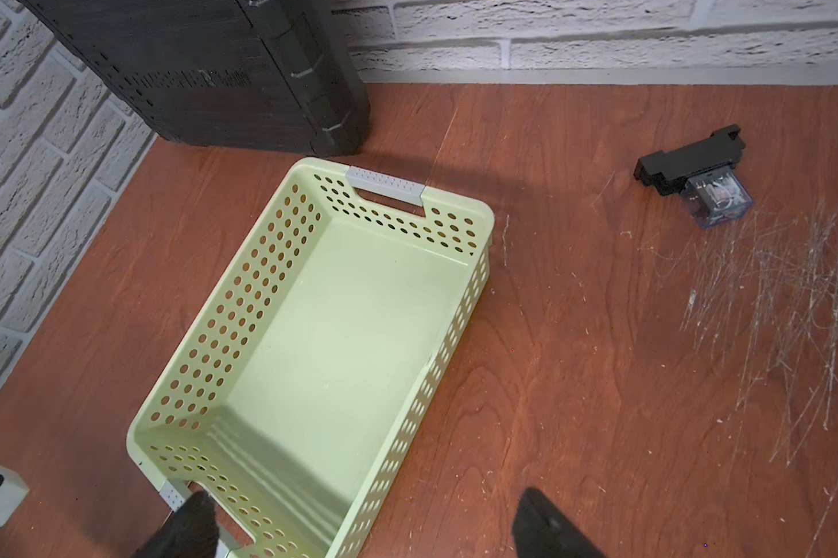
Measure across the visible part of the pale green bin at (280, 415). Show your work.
Actual span ≈ 29.2 cm
Opposite edges: (231, 515), (397, 179)
Apparent span = sqrt((397 - 231)^2 + (515 - 179)^2) = 375 px
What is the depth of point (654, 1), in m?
0.355
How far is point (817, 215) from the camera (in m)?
0.283
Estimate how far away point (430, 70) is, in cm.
50.8
